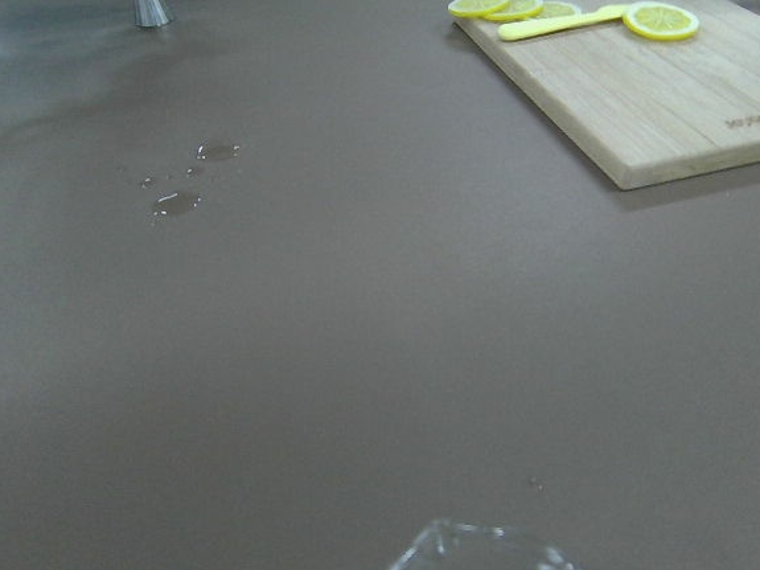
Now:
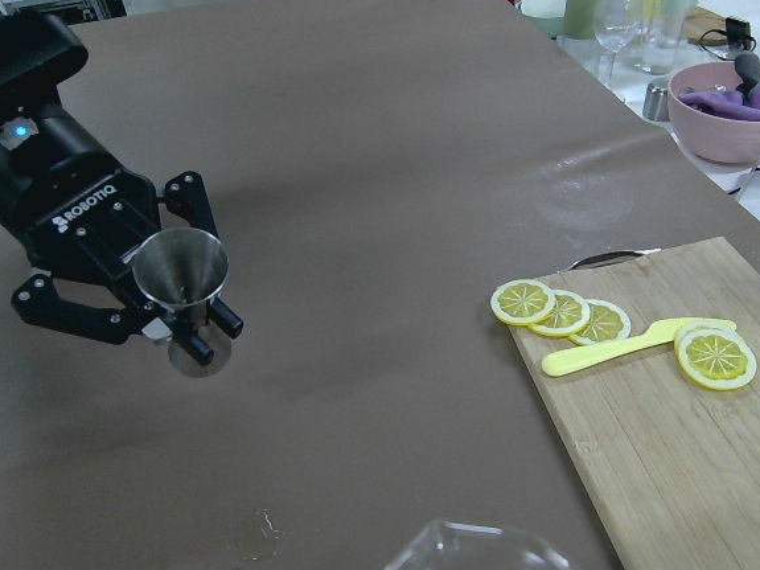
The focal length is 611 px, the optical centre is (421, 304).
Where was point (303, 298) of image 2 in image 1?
[262, 27]
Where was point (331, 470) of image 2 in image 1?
[291, 112]
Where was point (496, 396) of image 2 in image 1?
[453, 67]
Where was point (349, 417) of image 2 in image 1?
[309, 85]
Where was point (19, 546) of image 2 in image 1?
out of view
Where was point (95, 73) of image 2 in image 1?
out of view
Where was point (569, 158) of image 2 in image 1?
out of view
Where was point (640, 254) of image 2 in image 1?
out of view
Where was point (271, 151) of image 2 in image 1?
out of view
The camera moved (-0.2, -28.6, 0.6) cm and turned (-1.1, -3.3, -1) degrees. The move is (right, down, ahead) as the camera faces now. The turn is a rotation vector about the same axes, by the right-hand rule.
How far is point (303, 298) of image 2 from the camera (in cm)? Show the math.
In image 1: (262, 27)
Lens distortion: small
Corrected for the turn = (262, 27) rotated by (1.1, 3.3, 1) degrees = (303, 14)
Shift in y = 14 − 298 = -284 px
Pixels from centre = 14 − 304 = -290 px
Depth = (focal length × move down − pixels from centre × move ahead) / shift = (611 × (-28.6) − (-290) × 0.6) / (-284) = (-17474.6 − (-174)) / (-284) = -17300.6 / (-284) = 60.9 cm
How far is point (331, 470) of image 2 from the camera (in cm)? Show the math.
In image 1: (291, 112)
Lens distortion: small
Corrected for the turn = (291, 112) rotated by (1.1, 3.3, 1) degrees = (330, 99)
Shift in y = 99 − 470 = -371 px
Pixels from centre = 99 − 304 = -205 px
Depth = (focal length × move down − pixels from centre × move ahead) / shift = (611 × (-28.6) − (-205) × 0.6) / (-371) = (-17474.6 − (-123)) / (-371) = -17351.6 / (-371) = 46.8 cm
